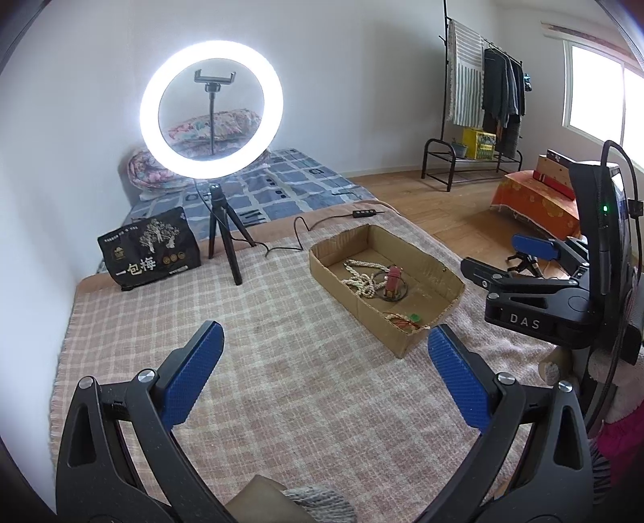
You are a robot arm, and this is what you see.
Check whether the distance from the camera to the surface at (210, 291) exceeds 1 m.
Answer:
Nope
